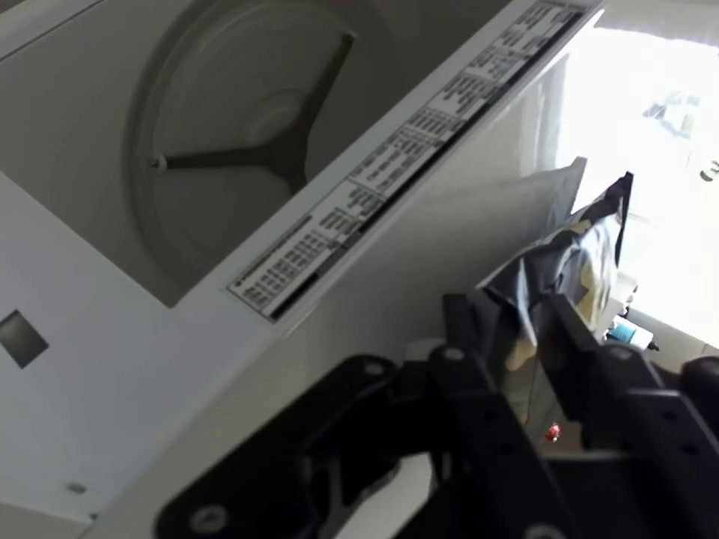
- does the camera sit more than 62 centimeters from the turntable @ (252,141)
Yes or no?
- No
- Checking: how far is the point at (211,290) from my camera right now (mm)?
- The depth is 164 millimeters.
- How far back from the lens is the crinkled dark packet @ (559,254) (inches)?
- 7.1 inches from the camera.
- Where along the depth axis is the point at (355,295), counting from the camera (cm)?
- It's 16.4 centimeters away.
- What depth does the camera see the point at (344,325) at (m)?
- I'd estimate 0.167 meters.
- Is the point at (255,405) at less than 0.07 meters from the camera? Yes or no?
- No
